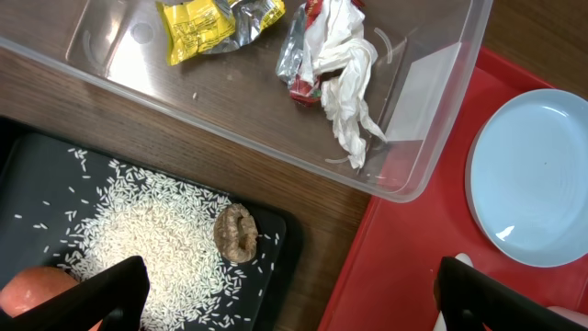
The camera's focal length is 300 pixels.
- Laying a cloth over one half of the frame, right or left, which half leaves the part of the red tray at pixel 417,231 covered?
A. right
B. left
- A. right
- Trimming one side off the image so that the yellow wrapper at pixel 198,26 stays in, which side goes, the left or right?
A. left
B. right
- B. right
